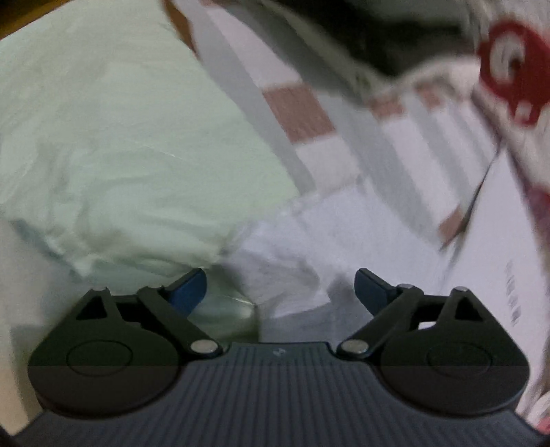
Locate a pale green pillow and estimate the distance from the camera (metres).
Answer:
(120, 144), 0.153 metres

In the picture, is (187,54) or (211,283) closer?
(211,283)

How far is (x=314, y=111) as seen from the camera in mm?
240

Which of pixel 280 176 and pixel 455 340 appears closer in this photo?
pixel 455 340

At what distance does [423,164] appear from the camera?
27.0 centimetres

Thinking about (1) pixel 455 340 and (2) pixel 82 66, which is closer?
(1) pixel 455 340

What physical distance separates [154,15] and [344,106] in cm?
22.9

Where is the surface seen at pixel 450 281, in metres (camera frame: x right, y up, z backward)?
(0.187, -0.076, -0.225)

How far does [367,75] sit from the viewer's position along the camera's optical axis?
0.236 meters

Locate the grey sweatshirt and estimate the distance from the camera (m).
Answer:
(309,261), 0.178 m

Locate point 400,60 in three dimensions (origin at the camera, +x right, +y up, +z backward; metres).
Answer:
(0.120, 0.147, -0.198)

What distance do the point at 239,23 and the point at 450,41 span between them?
0.276 meters

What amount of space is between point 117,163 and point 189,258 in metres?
0.083

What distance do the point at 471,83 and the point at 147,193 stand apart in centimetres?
55.2

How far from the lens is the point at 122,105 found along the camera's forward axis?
15.8cm

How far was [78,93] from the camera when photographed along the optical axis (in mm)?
149

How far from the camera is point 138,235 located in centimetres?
14.0

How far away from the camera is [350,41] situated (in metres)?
0.200

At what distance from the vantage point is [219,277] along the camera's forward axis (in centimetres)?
15.5
